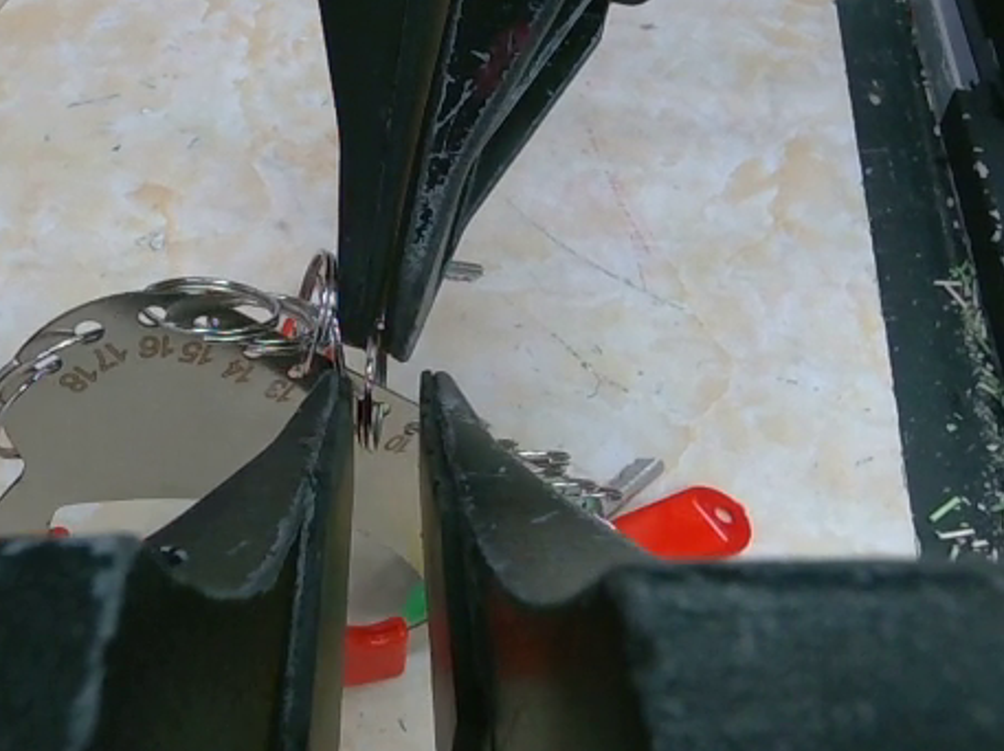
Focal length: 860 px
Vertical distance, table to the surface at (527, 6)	177 millimetres
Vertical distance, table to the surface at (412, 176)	151 millimetres
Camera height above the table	241 millimetres
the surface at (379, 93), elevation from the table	163 millimetres
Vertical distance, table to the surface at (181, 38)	0 millimetres
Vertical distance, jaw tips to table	114 millimetres
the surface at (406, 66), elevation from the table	167 millimetres
